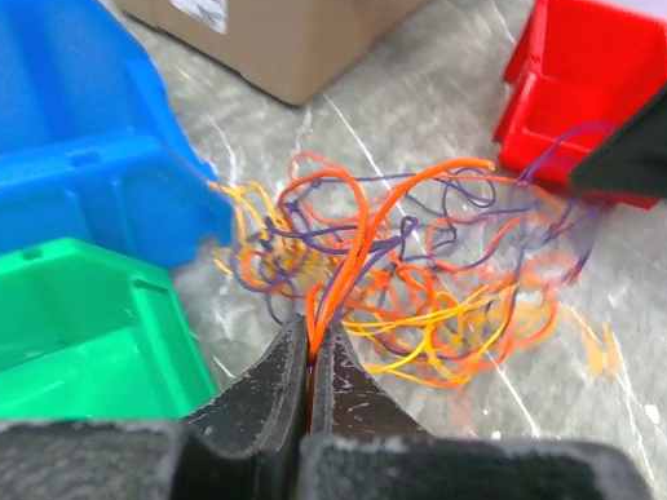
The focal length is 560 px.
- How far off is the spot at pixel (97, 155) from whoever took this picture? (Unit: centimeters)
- 24.2 cm
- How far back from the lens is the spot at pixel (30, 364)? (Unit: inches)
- 11.5 in
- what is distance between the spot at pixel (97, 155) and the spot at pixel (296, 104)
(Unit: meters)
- 0.219 m
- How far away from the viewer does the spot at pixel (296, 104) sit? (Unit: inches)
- 17.2 in
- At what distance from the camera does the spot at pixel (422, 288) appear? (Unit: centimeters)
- 35.4 cm
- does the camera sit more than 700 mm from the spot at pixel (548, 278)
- no
